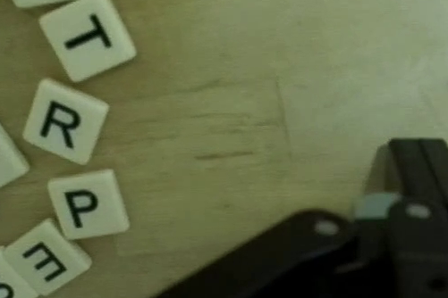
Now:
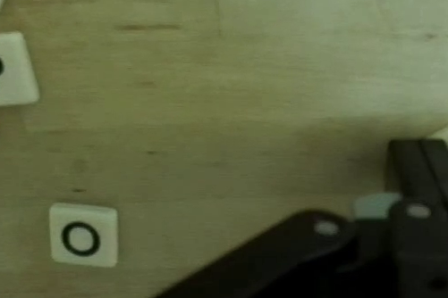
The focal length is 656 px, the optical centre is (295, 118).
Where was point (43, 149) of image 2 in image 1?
[134, 271]
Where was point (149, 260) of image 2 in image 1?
out of view
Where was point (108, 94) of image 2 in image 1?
[192, 217]
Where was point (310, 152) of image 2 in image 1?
hidden
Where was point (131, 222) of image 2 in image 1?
out of view
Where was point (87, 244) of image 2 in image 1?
out of view
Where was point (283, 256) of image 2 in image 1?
on the gripper
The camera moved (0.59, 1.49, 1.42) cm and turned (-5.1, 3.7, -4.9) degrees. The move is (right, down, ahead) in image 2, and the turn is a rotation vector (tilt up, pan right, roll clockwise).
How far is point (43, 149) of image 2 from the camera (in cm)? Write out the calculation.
Match in image 1: (134, 271)
Lens distortion: small
Corrected for the turn = (134, 271) rotated by (5.1, -3.7, 4.9) degrees = (81, 197)
Shift in y = 197 - 149 = 48 px
Pixels from centre = 197 - 118 = 79 px
Depth = (focal length * move down - pixels from centre * move ahead) / shift = (656 * 1.49 - 79 * 1.42) / 48 = (977.44 - 112.18) / 48 = 865.26 / 48 = 18.0 cm
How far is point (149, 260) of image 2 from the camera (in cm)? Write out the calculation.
Match in image 1: out of view, so can't triangulate
Depth ≈ 19.3 cm
